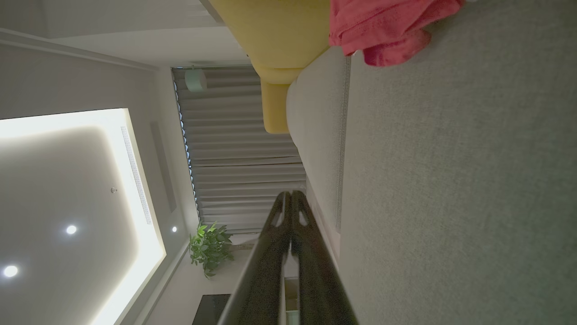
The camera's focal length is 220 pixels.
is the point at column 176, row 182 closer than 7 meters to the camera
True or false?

True

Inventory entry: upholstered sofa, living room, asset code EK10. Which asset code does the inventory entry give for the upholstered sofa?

Asset code EK10

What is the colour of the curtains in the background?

The curtains are grey.

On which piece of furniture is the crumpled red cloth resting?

Sofa

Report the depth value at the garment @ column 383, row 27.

0.15 meters

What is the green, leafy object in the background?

It is a plant.

